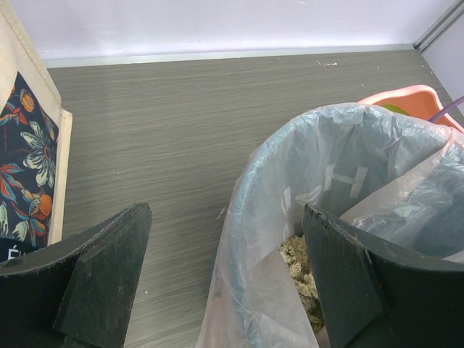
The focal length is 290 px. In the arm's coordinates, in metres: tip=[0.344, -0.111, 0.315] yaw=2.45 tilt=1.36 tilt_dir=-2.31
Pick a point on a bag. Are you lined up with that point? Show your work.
Bag: at (36, 123)
Spot straight below the gripper: (220, 221)
Offset right in the image ≈ -0.199 m
Offset up in the image ≈ 0.162 m
Image right, in the arm's axes = (cos(yaw), sin(yaw)) = (cos(2.45), sin(2.45)) = (-0.770, 0.638)
Image up, in the arm's axes = (-sin(yaw), cos(yaw)) = (-0.638, -0.770)
Move = offset right × image right + offset up × image up = -0.199 × (-0.770, 0.638) + 0.162 × (-0.638, -0.770) = (0.050, -0.252) m
New position = tip + move = (0.344, -0.111) + (0.050, -0.252) = (0.394, -0.363) m
Distance to move = √(0.050² + (-0.252)²) = 0.257 m
Lined up (within 0.02 m)? 0.257 ≥ 0.02, so no
